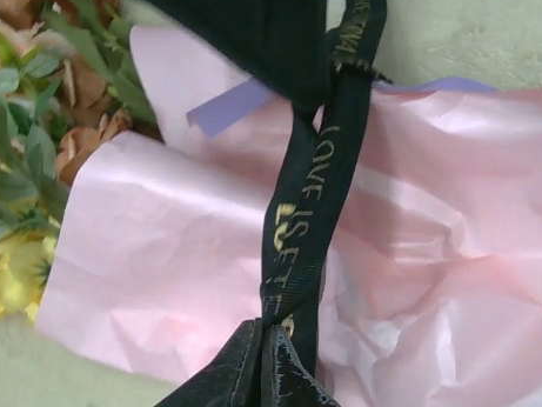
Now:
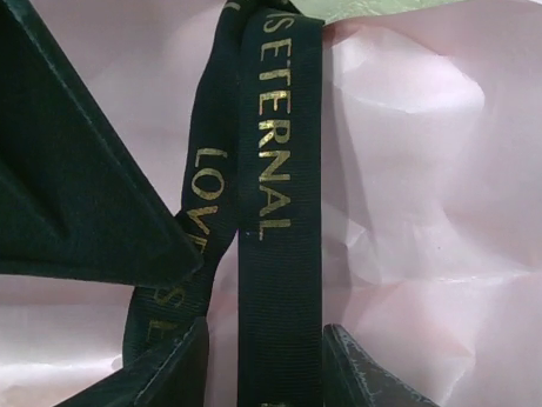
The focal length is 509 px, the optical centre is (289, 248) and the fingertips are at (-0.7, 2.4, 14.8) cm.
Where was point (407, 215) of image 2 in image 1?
[499, 208]
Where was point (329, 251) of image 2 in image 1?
[435, 231]
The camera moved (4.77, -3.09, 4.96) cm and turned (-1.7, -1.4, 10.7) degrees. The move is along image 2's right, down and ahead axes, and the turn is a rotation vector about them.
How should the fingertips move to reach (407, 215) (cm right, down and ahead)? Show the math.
Same point in image 1: (499, 208)
Lens distortion: small
Without the rotation = (499, 208) rotated by (1.7, 1.4, -10.7) degrees = (502, 152)
Parallax in x = 502 − 407 = 95 px
Pixels from centre = 502 − 289 = 213 px
Depth = (focal length × move right − pixels from centre × move ahead) / parallax = (509 × 4.77 − 213 × 4.96) / 95 = (2427.93 − 1056.48) / 95 = 1371.45 / 95 = 14.4 cm
Right of the camera = (x − centre x) × depth / focal length = (407 − 289) × 14.4 / 509 = 3.3 cm
Down from the camera = (y − centre y) × depth / focal length = (215 − 248) × 14.4 / 509 = -0.9 cm
Offset = (right, down, depth) − fingertips = (3.3, -0.9, 14.4) − (-0.7, 2.4, 14.8) = (4.0, -3.3, -0.4) cm
Would closing now pinch that exact spot? no
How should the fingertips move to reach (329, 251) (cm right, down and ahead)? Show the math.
Same point in image 1: (435, 231)
Lens distortion: small
Without the rotation = (435, 231) rotated by (1.7, 1.4, -10.7) degrees = (442, 188)
Parallax in x = 442 − 329 = 113 px
Pixels from centre = 442 − 289 = 153 px
Depth = (focal length × move right − pixels from centre × move ahead) / parallax = (509 × 4.77 − 153 × 4.96) / 113 = (2427.93 − 758.88) / 113 = 1669.05 / 113 = 14.8 cm
Right of the camera = (x − centre x) × depth / focal length = (329 − 289) × 14.8 / 509 = 1.2 cm
Down from the camera = (y − centre y) × depth / focal length = (251 − 248) × 14.8 / 509 = 0.1 cm
Offset = (right, down, depth) − fingertips = (1.2, 0.1, 14.8) − (-0.7, 2.4, 14.8) = (1.9, -2.3, 0.0) cm
Would closing now pinch that exact spot? no
